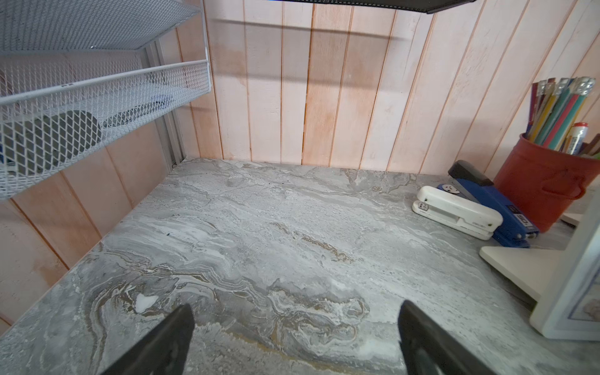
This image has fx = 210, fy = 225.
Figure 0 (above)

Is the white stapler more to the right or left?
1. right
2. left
1

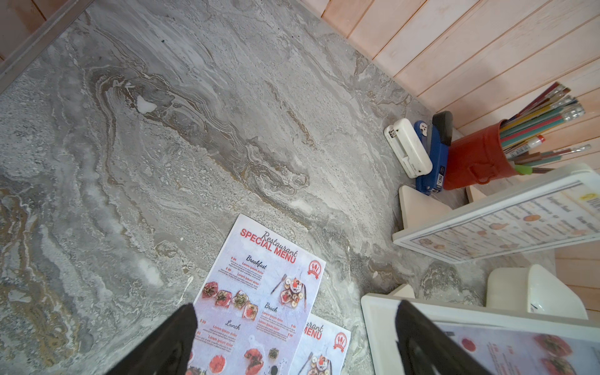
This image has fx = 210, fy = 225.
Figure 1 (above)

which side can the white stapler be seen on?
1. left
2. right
2

